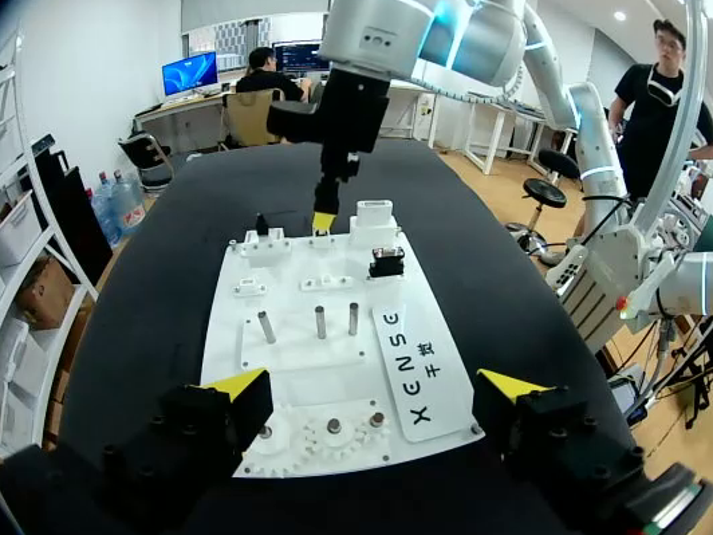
Input: Identify whichever of the spot at x=173, y=301 and the spot at x=268, y=386 lies farther from the camera.
[A] the spot at x=173, y=301
[B] the spot at x=268, y=386
Output: A
Input: Let me know the depth of the spot at x=256, y=467.
[A] 17 cm
[B] 12 cm
Output: A
Input: If I'm looking through this camera, how far away is the spot at x=519, y=140?
[A] 501 cm
[B] 274 cm
Output: B
Input: distance from camera to the spot at x=585, y=280?
[A] 18 cm
[B] 29 cm
[C] 49 cm
[D] 11 cm
Output: C
Input: The spot at x=405, y=94 is how far from the camera?
[A] 163 cm
[B] 242 cm
Output: B
Input: Report the depth value at the spot at x=476, y=248.
[A] 25 cm
[B] 40 cm
[C] 64 cm
Output: B
Input: need distance the spot at x=585, y=280 to the spot at x=268, y=386
[A] 23 cm
[B] 115 cm
[C] 40 cm
[D] 68 cm
Output: D
